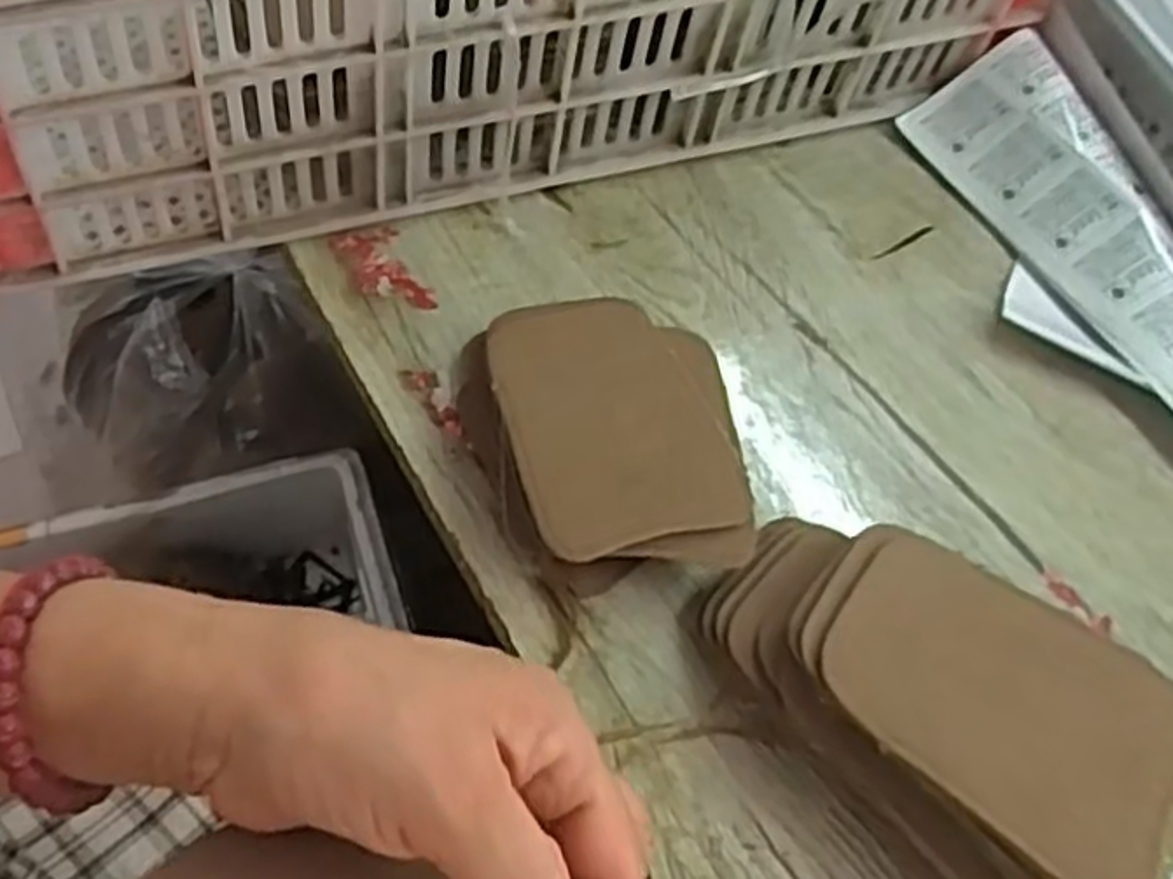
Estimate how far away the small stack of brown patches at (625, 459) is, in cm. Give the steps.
Endpoints: (472, 442), (739, 442)
True size: about 11.4 cm
Apparent size = 739 - 472 = 267 px
Focal length: about 1090 px
Depth = focal length * true size / apparent size = 1090 * 11.4 / 267 = 46.5 cm
